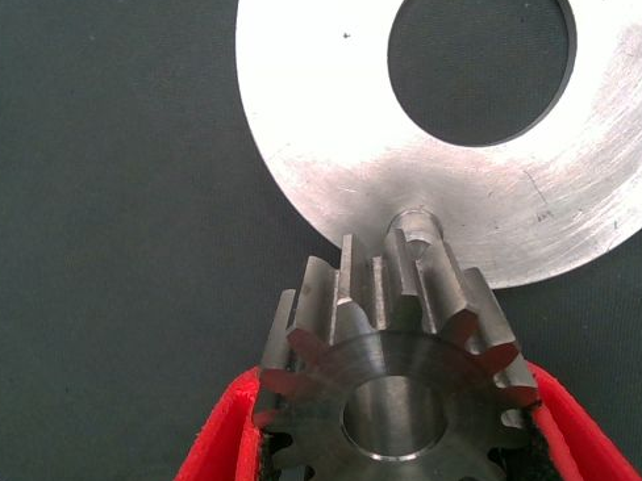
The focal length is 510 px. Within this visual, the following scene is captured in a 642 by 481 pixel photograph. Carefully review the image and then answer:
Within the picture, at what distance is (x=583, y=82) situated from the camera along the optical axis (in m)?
0.13

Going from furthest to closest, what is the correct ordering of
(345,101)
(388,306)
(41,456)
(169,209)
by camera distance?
1. (41,456)
2. (169,209)
3. (345,101)
4. (388,306)

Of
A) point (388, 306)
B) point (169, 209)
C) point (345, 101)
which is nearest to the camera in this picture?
point (388, 306)

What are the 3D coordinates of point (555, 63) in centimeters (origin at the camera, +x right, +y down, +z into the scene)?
(6.5, -4.9, 13.9)

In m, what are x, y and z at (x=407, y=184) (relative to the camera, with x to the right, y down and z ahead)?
(0.025, -0.016, 0.147)

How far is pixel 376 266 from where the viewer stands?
0.09 meters

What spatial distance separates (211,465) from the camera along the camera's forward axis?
0.07 meters

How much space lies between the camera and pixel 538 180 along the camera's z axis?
5.58 inches

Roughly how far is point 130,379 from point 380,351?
5.56 inches

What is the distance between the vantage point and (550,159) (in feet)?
0.46

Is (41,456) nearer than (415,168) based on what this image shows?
No

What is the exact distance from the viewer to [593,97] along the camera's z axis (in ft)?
0.44

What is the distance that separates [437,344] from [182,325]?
124 millimetres

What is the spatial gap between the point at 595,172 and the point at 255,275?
10.6 cm

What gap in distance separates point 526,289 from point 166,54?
130mm

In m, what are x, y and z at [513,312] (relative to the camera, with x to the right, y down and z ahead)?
(0.061, 0.023, 0.157)

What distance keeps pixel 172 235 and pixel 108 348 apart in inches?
1.99

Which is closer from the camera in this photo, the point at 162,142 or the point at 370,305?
the point at 370,305

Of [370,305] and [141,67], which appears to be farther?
[141,67]

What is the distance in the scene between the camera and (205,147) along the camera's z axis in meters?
0.16

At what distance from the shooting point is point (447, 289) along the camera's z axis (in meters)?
0.07

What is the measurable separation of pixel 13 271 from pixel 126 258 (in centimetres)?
4.3

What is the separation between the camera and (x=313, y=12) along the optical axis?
14.0 cm
